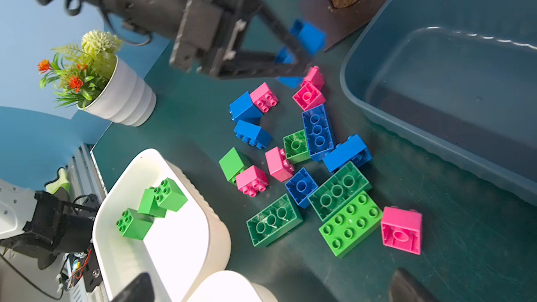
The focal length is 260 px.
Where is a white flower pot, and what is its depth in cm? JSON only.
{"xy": [124, 102], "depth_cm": 54.7}
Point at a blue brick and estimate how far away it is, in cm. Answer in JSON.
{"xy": [353, 151], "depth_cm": 28.7}
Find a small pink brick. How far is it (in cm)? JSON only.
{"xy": [402, 223], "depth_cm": 23.5}
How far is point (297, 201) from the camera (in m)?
0.310
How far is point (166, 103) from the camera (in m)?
0.596
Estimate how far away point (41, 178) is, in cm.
72.9
